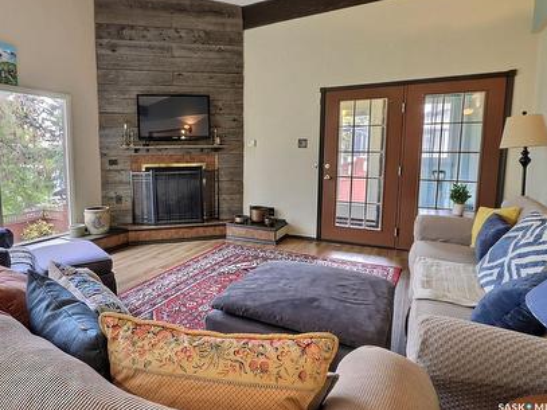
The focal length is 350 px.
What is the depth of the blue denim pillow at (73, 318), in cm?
91.1
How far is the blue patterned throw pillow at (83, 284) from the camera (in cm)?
120.0
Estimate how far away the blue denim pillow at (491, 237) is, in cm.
229.7
